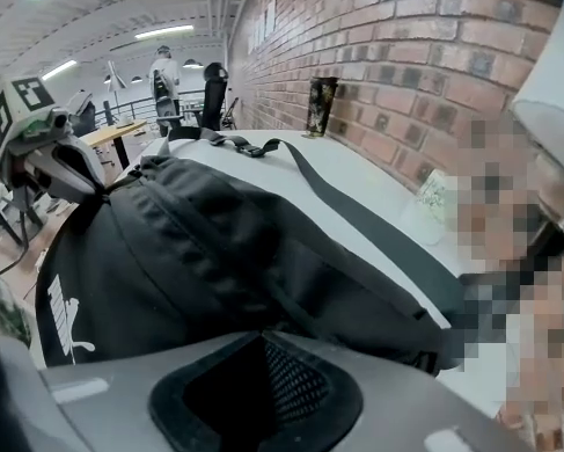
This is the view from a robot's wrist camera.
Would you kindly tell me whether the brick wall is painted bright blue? No, it's reddish-brown.
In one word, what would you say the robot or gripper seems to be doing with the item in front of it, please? Grasping
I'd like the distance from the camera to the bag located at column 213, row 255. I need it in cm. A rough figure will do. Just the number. 10
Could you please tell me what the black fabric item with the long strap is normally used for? Carrying belongings
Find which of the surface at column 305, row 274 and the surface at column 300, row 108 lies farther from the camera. surface at column 300, row 108
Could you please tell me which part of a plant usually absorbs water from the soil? The roots
